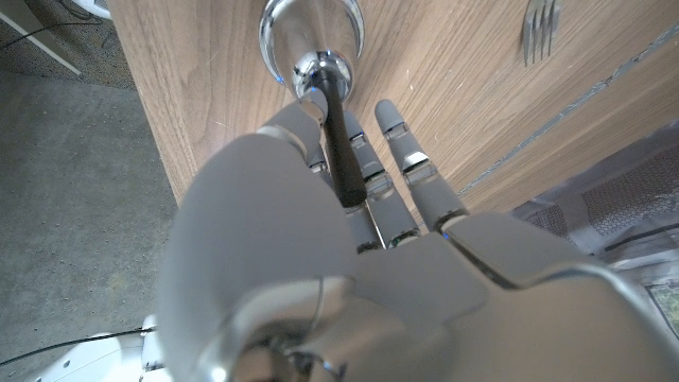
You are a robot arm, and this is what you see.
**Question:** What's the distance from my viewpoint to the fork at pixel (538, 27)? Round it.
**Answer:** It's 20 centimetres away.

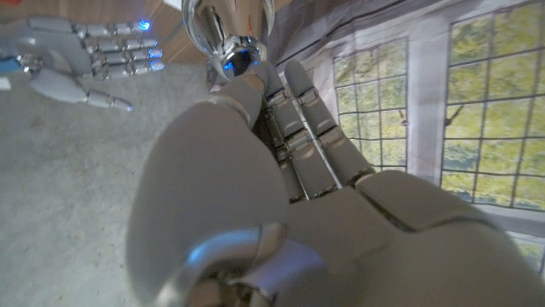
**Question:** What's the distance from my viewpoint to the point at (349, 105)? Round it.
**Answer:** It's 51 centimetres away.

